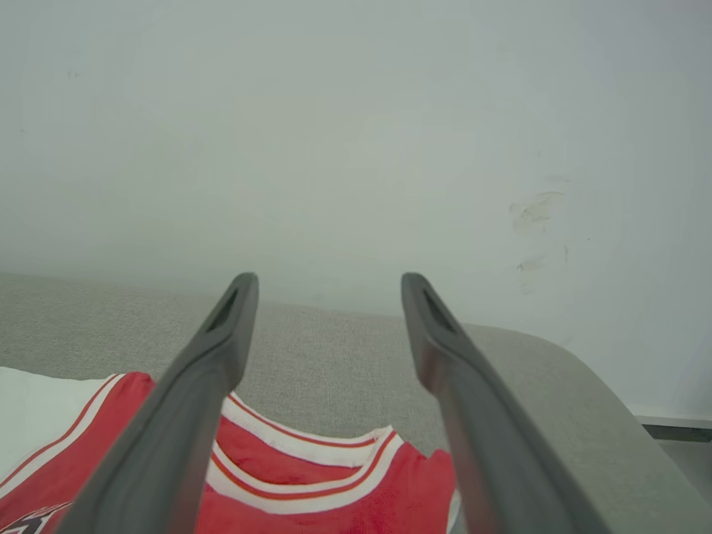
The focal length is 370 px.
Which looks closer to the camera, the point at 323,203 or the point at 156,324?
the point at 156,324

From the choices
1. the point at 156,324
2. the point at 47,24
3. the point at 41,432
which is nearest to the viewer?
the point at 41,432

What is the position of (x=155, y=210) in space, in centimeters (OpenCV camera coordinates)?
(-34.1, -9.7, 58.4)

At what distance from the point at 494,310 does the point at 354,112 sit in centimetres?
41.4

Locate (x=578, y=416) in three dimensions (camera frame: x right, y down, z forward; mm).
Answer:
(205, 138, 345)

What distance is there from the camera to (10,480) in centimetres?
19.8

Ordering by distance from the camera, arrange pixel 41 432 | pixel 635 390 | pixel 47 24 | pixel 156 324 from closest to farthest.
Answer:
pixel 41 432 → pixel 156 324 → pixel 47 24 → pixel 635 390

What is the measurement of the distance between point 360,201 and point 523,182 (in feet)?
0.825

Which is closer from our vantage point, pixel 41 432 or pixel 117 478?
pixel 117 478

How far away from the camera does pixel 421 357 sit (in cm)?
8.9

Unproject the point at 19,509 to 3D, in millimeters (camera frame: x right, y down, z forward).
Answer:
(-192, 140, 181)

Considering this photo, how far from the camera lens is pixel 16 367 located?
10.93 inches

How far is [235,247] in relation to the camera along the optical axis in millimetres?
612

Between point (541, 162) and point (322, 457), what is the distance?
51.7cm

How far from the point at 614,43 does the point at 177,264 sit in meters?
0.744

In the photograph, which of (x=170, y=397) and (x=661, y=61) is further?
(x=661, y=61)

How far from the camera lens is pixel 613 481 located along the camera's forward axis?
11.15 inches

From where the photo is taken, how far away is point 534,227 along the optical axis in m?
0.599

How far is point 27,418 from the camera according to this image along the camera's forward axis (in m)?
0.238

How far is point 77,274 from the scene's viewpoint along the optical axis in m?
0.631

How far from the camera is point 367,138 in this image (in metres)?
0.543

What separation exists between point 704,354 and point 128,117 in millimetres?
1095

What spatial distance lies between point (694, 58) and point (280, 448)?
0.709m
